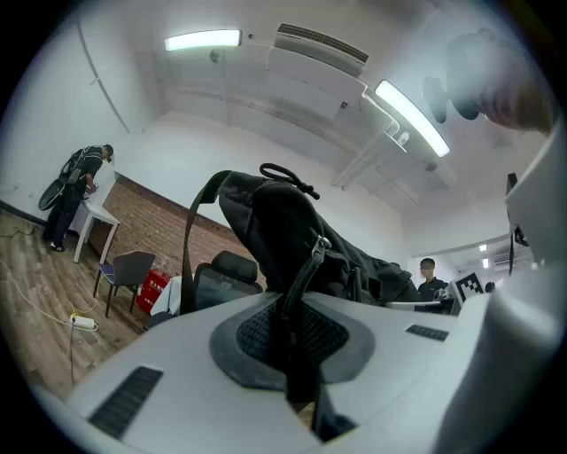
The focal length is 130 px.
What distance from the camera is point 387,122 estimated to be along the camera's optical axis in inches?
37.59

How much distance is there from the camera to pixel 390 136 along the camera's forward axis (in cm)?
102.6

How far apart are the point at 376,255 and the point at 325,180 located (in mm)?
1515

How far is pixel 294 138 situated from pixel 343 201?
1.251 m

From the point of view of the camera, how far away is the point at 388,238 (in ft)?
6.843

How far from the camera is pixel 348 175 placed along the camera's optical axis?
1.765m

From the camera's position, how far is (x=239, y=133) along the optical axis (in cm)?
186.7

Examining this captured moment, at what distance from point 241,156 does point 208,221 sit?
1036 mm

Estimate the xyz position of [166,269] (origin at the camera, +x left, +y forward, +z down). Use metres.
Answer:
(1.458, 1.314, 0.544)

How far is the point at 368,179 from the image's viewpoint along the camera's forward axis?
2007 mm

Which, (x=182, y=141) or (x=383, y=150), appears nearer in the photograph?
(x=383, y=150)

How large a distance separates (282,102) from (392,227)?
282.4cm

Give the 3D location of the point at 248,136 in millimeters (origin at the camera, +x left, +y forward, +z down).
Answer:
(568, 1891, -1453)

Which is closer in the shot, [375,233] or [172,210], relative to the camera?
[172,210]

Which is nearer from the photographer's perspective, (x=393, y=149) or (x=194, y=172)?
(x=393, y=149)

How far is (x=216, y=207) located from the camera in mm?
1546

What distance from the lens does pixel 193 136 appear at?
1.680 metres
